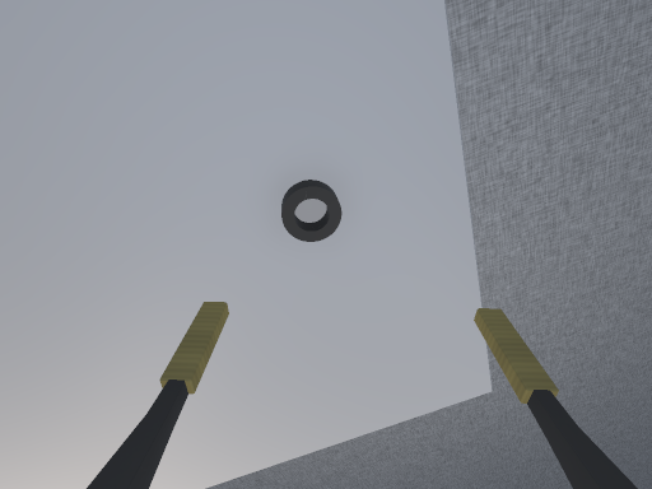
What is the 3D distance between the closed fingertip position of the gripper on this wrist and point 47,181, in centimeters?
27.9

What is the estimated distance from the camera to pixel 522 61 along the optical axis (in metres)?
0.875

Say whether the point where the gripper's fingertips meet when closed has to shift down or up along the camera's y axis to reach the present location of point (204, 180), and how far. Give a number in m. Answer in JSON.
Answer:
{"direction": "up", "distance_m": 0.086}

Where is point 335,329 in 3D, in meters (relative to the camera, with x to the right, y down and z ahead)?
(0.012, 0.103, 0.378)

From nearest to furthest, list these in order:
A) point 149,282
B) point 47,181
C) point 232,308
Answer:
point 47,181 → point 149,282 → point 232,308

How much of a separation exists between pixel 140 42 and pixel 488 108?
97.1 cm

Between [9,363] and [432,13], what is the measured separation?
53.3 centimetres

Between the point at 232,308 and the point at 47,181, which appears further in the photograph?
the point at 232,308

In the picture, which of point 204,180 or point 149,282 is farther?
point 149,282

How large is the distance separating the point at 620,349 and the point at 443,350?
6.078 ft

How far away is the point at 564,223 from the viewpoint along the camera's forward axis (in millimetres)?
1170

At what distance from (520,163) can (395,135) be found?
96.4 centimetres

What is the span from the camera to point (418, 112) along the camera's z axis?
10.54 inches

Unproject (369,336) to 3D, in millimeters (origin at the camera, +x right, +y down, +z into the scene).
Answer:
(55, 116, 393)

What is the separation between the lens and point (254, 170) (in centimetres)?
27.3

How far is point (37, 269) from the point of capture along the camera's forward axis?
0.292 metres

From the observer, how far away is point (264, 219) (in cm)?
29.7

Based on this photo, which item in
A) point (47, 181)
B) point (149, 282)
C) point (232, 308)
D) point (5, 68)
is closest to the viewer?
point (5, 68)

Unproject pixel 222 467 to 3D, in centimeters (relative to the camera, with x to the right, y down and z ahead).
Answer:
(-16.4, 35.3, 49.2)

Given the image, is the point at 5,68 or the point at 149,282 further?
the point at 149,282

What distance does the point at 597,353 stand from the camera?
5.256ft

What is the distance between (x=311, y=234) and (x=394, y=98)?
136 millimetres

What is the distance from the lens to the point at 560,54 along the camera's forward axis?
2.883 ft

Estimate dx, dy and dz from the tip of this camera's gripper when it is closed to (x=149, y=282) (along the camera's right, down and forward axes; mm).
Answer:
(-189, 8, 176)

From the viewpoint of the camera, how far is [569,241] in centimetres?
121.5

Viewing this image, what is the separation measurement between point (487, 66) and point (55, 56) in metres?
0.983
